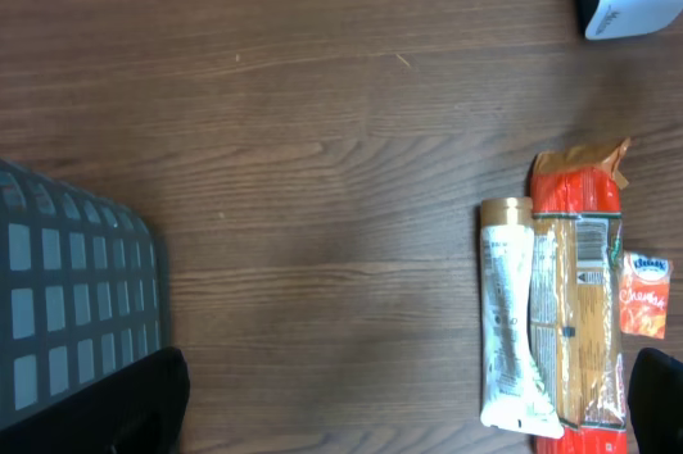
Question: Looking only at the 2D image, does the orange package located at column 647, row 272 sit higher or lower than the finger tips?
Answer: The orange package located at column 647, row 272 is higher in the 2D image.

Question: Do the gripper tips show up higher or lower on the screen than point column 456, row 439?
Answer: In the photo, the gripper tips appear higher than point column 456, row 439.

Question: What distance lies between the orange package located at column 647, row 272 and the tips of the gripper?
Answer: My estimate: 36.3 cm.

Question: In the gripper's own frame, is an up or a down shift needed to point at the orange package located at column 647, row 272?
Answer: Shift down.

